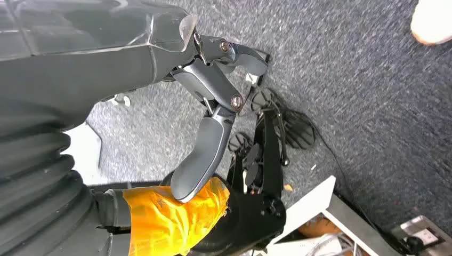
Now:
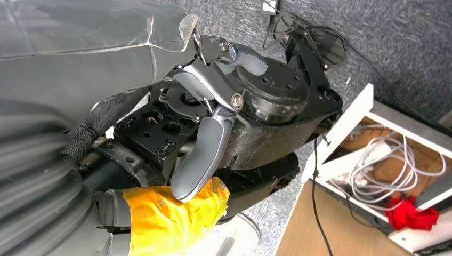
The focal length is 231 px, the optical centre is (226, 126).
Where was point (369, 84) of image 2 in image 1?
[332, 176]
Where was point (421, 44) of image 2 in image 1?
[383, 155]
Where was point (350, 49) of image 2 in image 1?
[320, 139]
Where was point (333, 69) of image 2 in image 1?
[302, 152]
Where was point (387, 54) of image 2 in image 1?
[352, 154]
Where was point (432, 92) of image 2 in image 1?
[387, 201]
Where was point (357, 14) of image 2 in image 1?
[331, 110]
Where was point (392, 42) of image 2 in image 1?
[358, 145]
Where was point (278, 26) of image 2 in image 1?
[257, 97]
